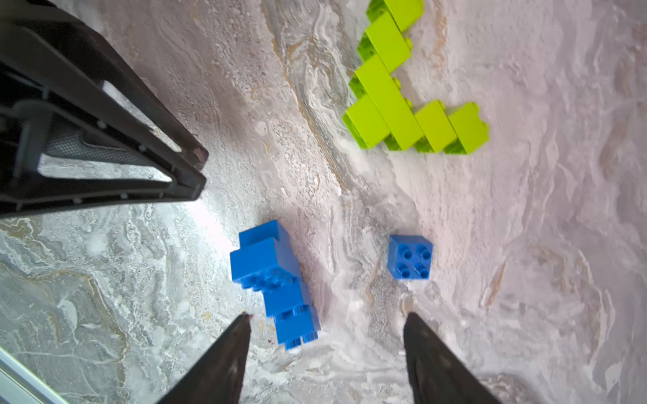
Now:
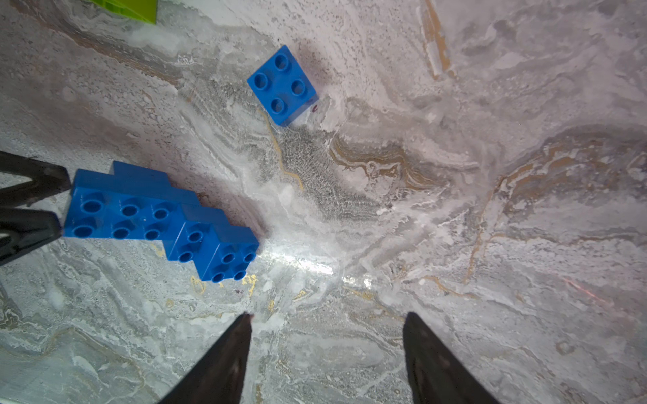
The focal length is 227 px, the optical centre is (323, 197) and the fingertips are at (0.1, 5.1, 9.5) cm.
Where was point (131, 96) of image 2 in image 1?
[307, 170]
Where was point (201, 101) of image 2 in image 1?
[350, 212]
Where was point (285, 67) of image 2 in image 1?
[426, 258]
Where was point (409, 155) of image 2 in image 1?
[438, 334]
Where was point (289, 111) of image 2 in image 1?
[406, 277]
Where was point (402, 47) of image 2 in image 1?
[476, 279]
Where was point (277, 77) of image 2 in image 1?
[415, 256]
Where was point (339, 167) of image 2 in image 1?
[398, 312]
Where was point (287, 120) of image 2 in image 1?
[400, 277]
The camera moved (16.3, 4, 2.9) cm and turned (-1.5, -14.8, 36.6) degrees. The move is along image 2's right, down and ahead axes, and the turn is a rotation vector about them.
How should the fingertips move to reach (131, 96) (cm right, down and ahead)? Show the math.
Same point in image 1: (307, 170)
Lens distortion: small
Corrected for the turn = (307, 170) rotated by (1.5, 14.8, -36.6) degrees = (347, 161)
Disparity in x = 347 - 131 = 216 px
Pixels from centre = 347 - 323 = 24 px
Depth = (focal length * move right - pixels from centre * move ahead) / disparity = (227 * 16.3 - 24 * 2.9) / 216 = (3700.1 - 69.6) / 216 = 3630.5 / 216 = 16.8 cm
Right of the camera ~ -14.2 cm
Down from the camera ~ -7.0 cm
Offset = (right, down, depth) - fingertips = (-14.2, -7.0, 16.8) - (0.1, 5.1, 9.5) = (-14.3, -12.1, 7.3) cm
Between the fingers? no
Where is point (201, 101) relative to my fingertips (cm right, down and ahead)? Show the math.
Same point in image 1: (350, 212)
Lens distortion: small
Corrected for the turn = (350, 212) rotated by (1.5, 14.8, -36.6) degrees = (411, 168)
Disparity in x = 411 - 201 = 210 px
Pixels from centre = 411 - 323 = 88 px
Depth = (focal length * move right - pixels from centre * move ahead) / disparity = (227 * 16.3 - 88 * 2.9) / 210 = (3700.1 - 255.2) / 210 = 3444.9 / 210 = 16.4 cm
Right of the camera ~ -8.9 cm
Down from the camera ~ -6.5 cm
Offset = (right, down, depth) - fingertips = (-8.9, -6.5, 16.4) - (0.1, 5.1, 9.5) = (-9.0, -11.6, 6.9) cm
Between the fingers? no
